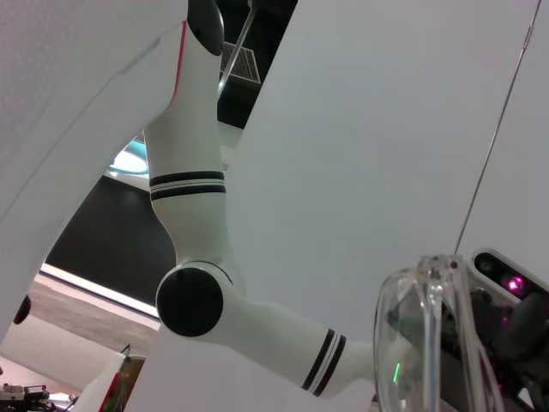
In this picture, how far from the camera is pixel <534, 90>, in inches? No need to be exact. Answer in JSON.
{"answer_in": 35}
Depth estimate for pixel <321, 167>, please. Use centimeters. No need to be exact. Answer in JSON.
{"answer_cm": 87}
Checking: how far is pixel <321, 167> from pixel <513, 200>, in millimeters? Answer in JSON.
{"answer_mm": 308}
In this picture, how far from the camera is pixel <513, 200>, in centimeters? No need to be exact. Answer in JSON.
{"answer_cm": 83}
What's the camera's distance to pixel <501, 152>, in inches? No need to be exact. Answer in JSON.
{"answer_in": 34}
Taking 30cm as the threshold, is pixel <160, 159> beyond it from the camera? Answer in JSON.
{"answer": true}
